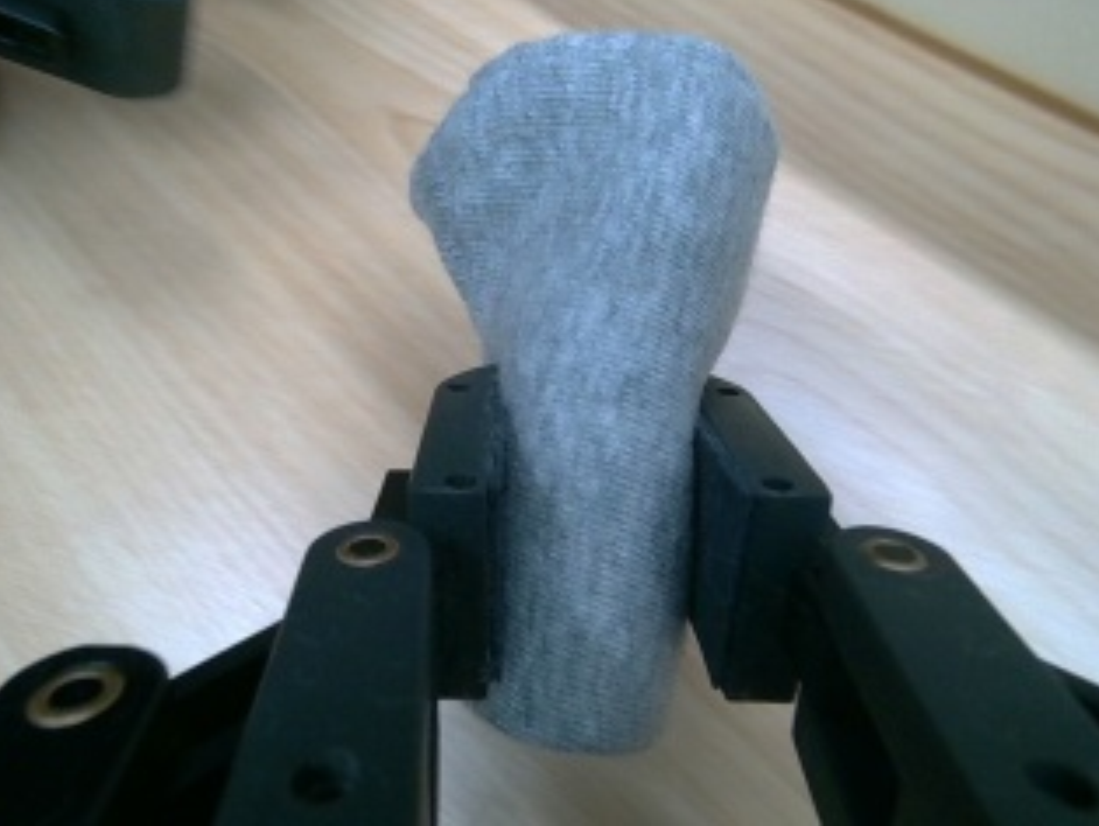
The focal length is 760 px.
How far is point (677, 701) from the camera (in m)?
0.115
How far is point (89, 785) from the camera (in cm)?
4.8
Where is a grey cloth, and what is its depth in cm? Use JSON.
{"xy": [593, 169], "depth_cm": 8.1}
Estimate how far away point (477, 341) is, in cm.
14.6
